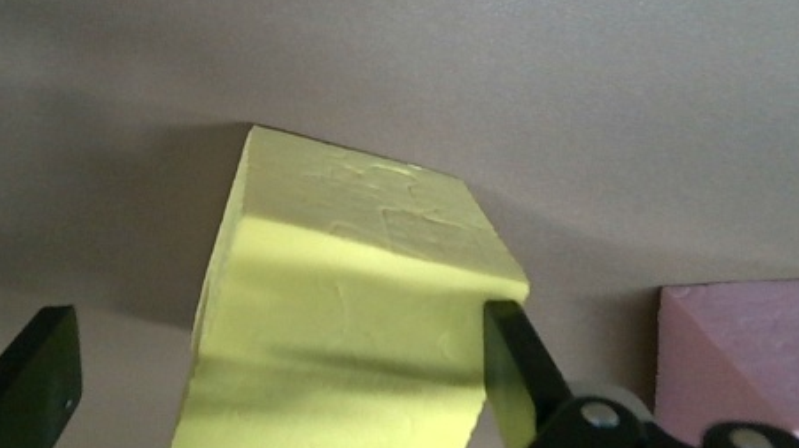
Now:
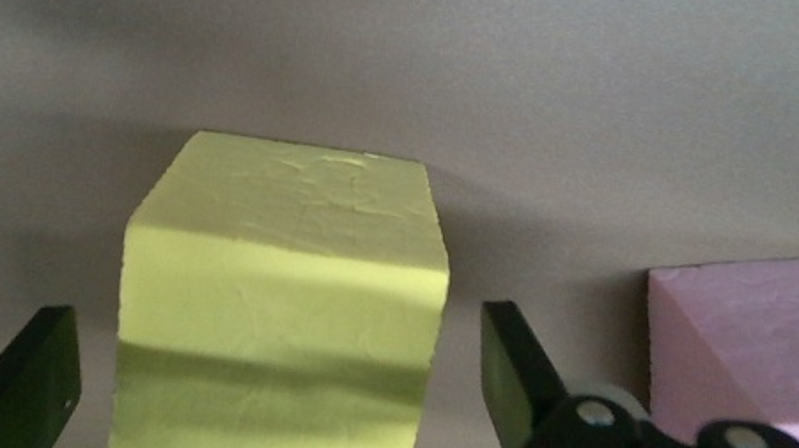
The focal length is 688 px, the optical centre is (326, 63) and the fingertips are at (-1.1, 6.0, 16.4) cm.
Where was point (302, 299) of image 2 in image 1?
[394, 298]
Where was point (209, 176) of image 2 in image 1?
[288, 173]
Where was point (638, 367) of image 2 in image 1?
[646, 376]
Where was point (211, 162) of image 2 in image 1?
[282, 159]
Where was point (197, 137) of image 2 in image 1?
[255, 132]
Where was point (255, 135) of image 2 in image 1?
[307, 136]
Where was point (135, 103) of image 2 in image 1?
[156, 99]
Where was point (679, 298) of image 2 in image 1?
[694, 314]
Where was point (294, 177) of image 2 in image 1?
[360, 182]
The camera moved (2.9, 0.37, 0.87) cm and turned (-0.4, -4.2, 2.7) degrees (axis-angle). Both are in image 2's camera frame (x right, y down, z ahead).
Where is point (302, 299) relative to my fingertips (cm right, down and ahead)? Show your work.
In image 1: (394, 298)
Lens distortion: small
With the camera's turn undone = (394, 298) rotated by (0.4, 4.2, -2.7) degrees = (456, 290)
Disparity in x = 456 - 302 = 154 px
Pixels from centre = 456 - 326 = 130 px
Depth = (focal length * move right - pixels from centre * move ahead) / disparity = (688 * 2.9 - 130 * 0.87) / 154 = (1995.2 - 113.1) / 154 = 1882.1 / 154 = 12.2 cm
Right of the camera = (x - centre x) * depth / focal length = (302 - 326) * 12.2 / 688 = -0.4 cm
Down from the camera = (y - centre y) * depth / focal length = (299 - 63) * 12.2 / 688 = 4.2 cm
Offset = (right, down, depth) - fingertips = (-0.4, 4.2, 12.2) - (-1.1, 6.0, 16.4) = (0.7, -1.8, -4.2) cm
Would the fingertips close on that exact spot? no
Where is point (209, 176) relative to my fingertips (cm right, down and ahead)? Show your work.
In image 1: (288, 173)
Lens distortion: small
With the camera's turn undone = (288, 173) rotated by (0.4, 4.2, -2.7) degrees = (344, 168)
Disparity in x = 344 - 209 = 135 px
Pixels from centre = 344 - 326 = 18 px
Depth = (focal length * move right - pixels from centre * move ahead) / disparity = (688 * 2.9 - 18 * 0.87) / 135 = (1995.2 - 15.66) / 135 = 1979.54 / 135 = 14.7 cm
Right of the camera = (x - centre x) * depth / focal length = (209 - 326) * 14.7 / 688 = -2.5 cm
Down from the camera = (y - centre y) * depth / focal length = (176 - 63) * 14.7 / 688 = 2.4 cm
Offset = (right, down, depth) - fingertips = (-2.5, 2.4, 14.7) - (-1.1, 6.0, 16.4) = (-1.4, -3.6, -1.7) cm
Would the fingertips close on that exact spot? no
